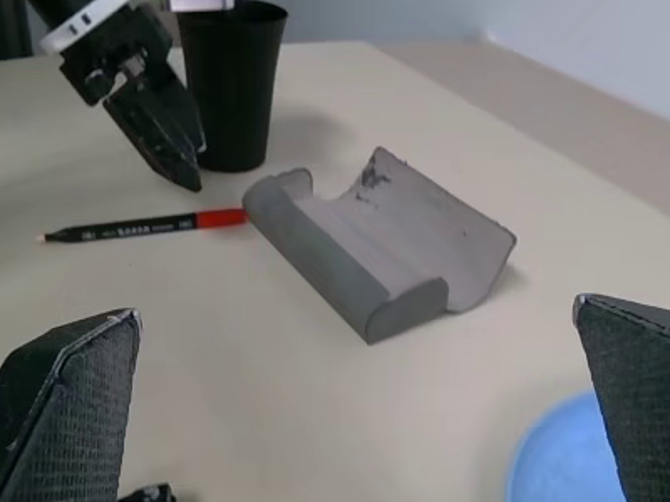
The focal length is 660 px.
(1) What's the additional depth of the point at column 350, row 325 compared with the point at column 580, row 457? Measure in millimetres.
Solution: 81 millimeters
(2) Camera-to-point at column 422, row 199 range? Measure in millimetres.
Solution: 467 millimeters
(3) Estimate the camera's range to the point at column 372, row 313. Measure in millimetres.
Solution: 359 millimeters
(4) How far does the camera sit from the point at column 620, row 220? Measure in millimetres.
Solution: 532 millimeters
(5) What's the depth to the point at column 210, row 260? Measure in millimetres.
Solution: 418 millimeters
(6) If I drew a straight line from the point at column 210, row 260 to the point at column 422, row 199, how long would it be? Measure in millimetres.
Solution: 154 millimeters
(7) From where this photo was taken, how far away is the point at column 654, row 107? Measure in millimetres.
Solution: 786 millimeters
